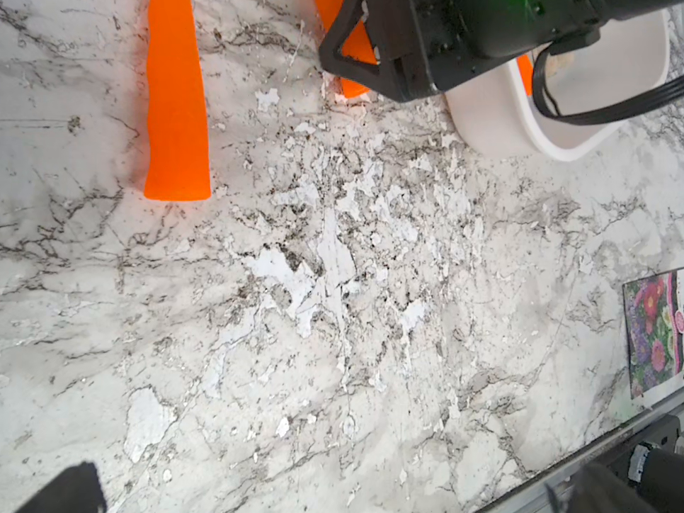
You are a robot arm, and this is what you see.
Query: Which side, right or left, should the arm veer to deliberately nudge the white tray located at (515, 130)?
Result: Right
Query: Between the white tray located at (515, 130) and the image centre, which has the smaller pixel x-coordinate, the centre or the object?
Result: The centre
